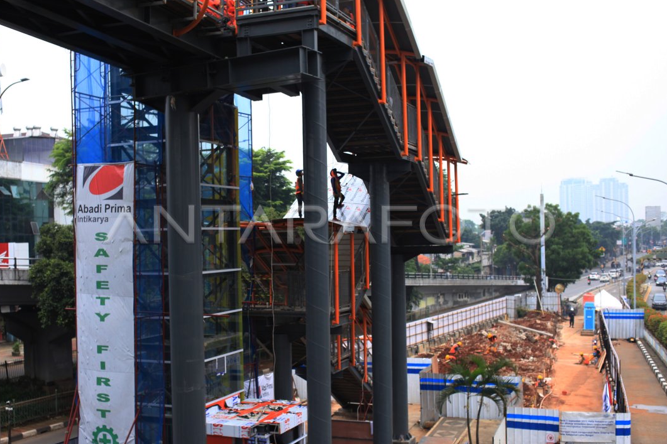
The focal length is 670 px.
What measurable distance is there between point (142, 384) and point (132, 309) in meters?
1.57

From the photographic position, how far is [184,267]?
38.4ft

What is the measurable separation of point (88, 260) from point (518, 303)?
55.2 metres

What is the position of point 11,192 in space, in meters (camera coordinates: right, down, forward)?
(-21.30, -1.95, 44.33)

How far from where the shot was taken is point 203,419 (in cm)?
1174

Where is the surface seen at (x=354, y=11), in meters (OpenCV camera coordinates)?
(0.39, -4.01, 12.84)

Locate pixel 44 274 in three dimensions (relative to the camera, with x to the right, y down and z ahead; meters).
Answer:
(-12.85, 2.32, 29.81)

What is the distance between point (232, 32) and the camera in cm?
1142

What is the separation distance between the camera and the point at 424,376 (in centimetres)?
2586

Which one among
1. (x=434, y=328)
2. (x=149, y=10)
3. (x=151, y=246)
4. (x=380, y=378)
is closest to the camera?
(x=149, y=10)

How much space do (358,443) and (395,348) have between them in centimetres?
332

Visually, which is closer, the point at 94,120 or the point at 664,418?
the point at 94,120

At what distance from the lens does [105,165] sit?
47.2 ft

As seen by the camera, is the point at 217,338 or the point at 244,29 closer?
the point at 244,29

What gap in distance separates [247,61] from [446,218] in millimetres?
10523

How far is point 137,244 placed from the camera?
14.1 m

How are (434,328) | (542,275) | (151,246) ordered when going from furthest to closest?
(542,275)
(434,328)
(151,246)

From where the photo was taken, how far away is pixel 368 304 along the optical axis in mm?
21747

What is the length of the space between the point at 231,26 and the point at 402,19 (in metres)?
5.19

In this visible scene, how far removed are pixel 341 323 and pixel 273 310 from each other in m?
1.71

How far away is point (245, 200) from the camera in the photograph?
56.4ft

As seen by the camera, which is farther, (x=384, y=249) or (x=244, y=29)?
(x=384, y=249)

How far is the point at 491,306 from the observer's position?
188 ft
